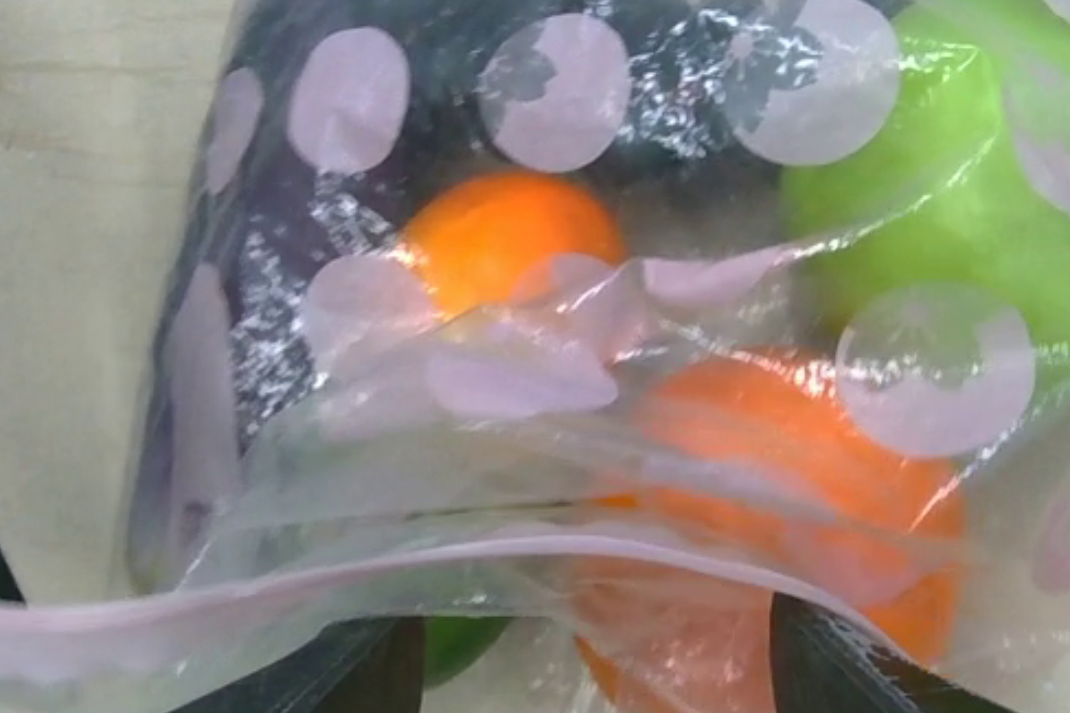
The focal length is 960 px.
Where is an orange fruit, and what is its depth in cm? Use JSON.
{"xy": [516, 220], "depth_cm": 15.8}
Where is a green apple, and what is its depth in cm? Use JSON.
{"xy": [948, 213], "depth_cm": 14.7}
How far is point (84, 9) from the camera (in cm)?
27.2
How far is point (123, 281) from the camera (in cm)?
25.9
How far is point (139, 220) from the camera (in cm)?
26.0
